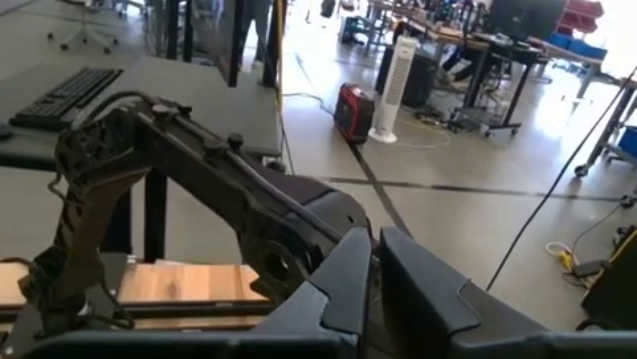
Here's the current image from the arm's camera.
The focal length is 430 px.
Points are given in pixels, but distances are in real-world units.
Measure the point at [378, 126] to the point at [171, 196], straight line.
2.08 m
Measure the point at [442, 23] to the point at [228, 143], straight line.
4.91 m
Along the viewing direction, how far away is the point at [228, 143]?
0.34 m
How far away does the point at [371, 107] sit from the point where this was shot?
3.65 m
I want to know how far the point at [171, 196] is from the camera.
2.54 m
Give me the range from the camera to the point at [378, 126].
3.95 m
